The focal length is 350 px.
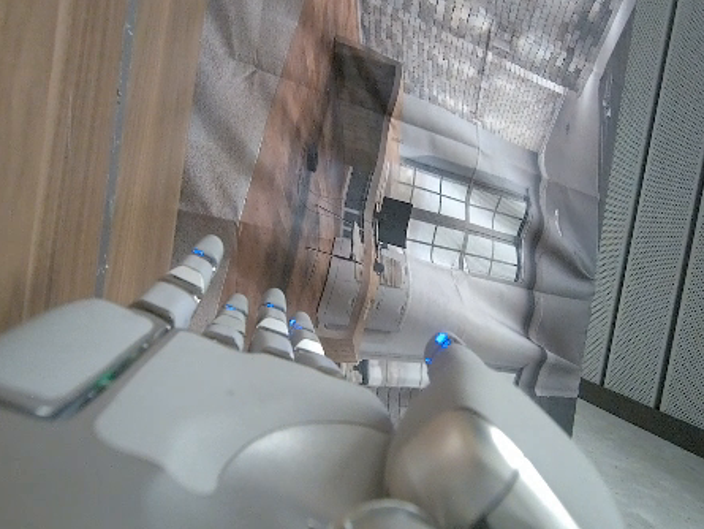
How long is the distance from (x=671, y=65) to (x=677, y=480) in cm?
134.3

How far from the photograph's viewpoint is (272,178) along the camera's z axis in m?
0.542

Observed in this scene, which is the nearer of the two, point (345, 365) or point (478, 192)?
point (345, 365)

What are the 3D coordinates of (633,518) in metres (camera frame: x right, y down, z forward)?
(0.569, 0.475, 0.720)

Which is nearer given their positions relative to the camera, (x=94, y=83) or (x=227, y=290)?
(x=94, y=83)

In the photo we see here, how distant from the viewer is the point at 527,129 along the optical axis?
27.46 inches

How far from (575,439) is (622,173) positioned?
3.356ft

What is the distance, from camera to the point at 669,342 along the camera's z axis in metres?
1.242

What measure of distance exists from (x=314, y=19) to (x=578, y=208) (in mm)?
613

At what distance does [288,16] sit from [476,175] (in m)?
0.401

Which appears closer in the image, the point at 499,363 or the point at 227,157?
the point at 227,157

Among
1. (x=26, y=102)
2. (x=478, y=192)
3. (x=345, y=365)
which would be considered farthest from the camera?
(x=478, y=192)

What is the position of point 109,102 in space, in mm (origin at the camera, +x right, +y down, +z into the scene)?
(-162, -100, 231)

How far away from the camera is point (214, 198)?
0.511 metres

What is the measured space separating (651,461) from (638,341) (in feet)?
1.518

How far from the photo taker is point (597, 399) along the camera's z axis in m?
1.439

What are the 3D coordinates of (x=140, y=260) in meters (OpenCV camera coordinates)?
(-0.216, -0.004, 0.351)

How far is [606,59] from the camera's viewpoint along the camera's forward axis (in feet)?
2.462

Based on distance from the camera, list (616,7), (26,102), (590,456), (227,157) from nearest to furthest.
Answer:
1. (26,102)
2. (227,157)
3. (616,7)
4. (590,456)

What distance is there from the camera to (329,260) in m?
0.556

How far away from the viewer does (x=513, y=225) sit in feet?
2.273

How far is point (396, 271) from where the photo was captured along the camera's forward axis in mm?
593

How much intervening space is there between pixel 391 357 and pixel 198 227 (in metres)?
0.384
